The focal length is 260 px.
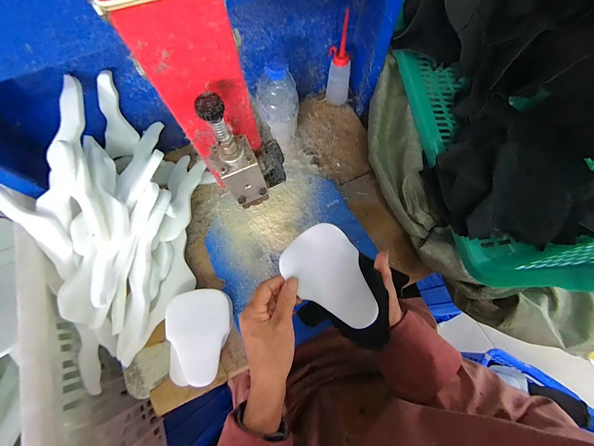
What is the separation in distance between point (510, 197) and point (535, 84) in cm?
24.6

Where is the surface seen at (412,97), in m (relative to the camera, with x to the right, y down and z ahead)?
(0.219, -0.238, 0.496)

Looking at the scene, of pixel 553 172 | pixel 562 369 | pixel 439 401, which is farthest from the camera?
pixel 562 369

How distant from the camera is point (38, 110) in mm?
446

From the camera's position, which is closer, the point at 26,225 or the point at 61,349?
the point at 26,225

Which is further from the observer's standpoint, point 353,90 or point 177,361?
point 353,90

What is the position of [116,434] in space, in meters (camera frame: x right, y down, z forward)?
(-0.348, 0.408, 0.506)

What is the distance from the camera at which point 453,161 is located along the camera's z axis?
0.41 metres

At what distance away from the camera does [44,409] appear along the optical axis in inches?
13.80

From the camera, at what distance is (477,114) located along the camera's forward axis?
0.49m

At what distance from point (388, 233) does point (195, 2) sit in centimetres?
46.7

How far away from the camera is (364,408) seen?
1.272 feet

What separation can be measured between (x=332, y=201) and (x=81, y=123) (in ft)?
1.45

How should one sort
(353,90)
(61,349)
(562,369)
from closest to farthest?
(61,349) → (353,90) → (562,369)

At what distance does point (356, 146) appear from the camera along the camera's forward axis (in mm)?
591

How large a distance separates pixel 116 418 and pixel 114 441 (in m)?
0.04

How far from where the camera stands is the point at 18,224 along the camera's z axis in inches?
16.36

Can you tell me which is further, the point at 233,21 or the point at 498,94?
the point at 498,94

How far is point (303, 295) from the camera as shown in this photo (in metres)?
0.35

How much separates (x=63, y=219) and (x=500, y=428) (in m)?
0.62

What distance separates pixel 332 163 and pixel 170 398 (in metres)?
0.54

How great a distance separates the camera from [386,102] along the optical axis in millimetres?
525

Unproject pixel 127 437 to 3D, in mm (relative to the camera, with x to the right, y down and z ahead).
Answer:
(-352, 444, 542)
